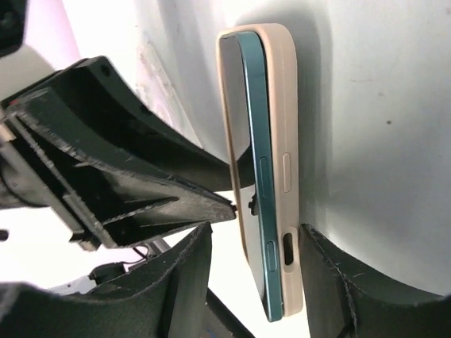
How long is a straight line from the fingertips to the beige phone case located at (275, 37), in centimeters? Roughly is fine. 8 centimeters
